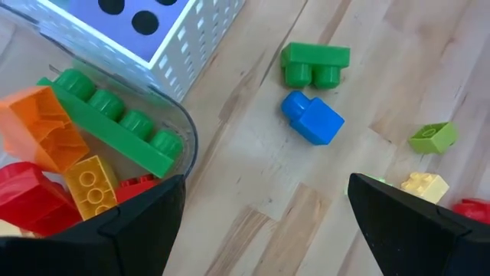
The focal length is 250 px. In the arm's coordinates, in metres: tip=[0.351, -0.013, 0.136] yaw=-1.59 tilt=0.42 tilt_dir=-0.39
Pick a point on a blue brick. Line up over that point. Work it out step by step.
Blue brick: at (317, 122)
Going straight down, the gripper lands at: (234, 164)
Error right in the image: about 0.078 m
Error up in the image: about 0.042 m
Image right, in the arm's axes = (cos(yaw), sin(yaw)) = (cos(-1.59), sin(-1.59)) = (-0.019, -1.000)
Image up, in the arm's axes = (-sin(yaw), cos(yaw)) = (1.000, -0.019)
Move = error right * image right + error up * image up = 0.078 * (-0.019, -1.000) + 0.042 * (1.000, -0.019) = (0.041, -0.079) m
Goal = tip + move = (0.351, -0.013) + (0.041, -0.079) = (0.392, -0.092) m
Length of the move = sqrt(0.041^2 + (-0.079)^2) = 0.089 m
Lined up already (within 0.02 m)? 0.089 >= 0.02, so no
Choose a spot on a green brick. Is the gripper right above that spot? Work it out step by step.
Green brick: at (311, 62)
Going straight down, the gripper lands at: (234, 164)
Error right in the image: about 0.073 m
Error up in the image: about 0.100 m
Image right, in the arm's axes = (cos(yaw), sin(yaw)) = (cos(-1.59), sin(-1.59)) = (-0.019, -1.000)
Image up, in the arm's axes = (-sin(yaw), cos(yaw)) = (1.000, -0.019)
Move = error right * image right + error up * image up = 0.073 * (-0.019, -1.000) + 0.100 * (1.000, -0.019) = (0.099, -0.075) m
Goal = tip + move = (0.351, -0.013) + (0.099, -0.075) = (0.450, -0.088) m
Length of the move = sqrt(0.099^2 + (-0.075)^2) = 0.124 m
Lined up (within 0.02 m)? 0.124 >= 0.02, so no
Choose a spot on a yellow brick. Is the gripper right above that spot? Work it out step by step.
Yellow brick: at (426, 185)
Going straight down, the gripper lands at: (234, 164)
Error right in the image: about 0.201 m
Error up in the image: about -0.023 m
Image right, in the arm's axes = (cos(yaw), sin(yaw)) = (cos(-1.59), sin(-1.59)) = (-0.019, -1.000)
Image up, in the arm's axes = (-sin(yaw), cos(yaw)) = (1.000, -0.019)
Move = error right * image right + error up * image up = 0.201 * (-0.019, -1.000) + (-0.023) * (1.000, -0.019) = (-0.027, -0.201) m
Goal = tip + move = (0.351, -0.013) + (-0.027, -0.201) = (0.324, -0.214) m
Length of the move = sqrt((-0.027)^2 + (-0.201)^2) = 0.203 m
Lined up (within 0.02 m)? 0.203 >= 0.02, so no
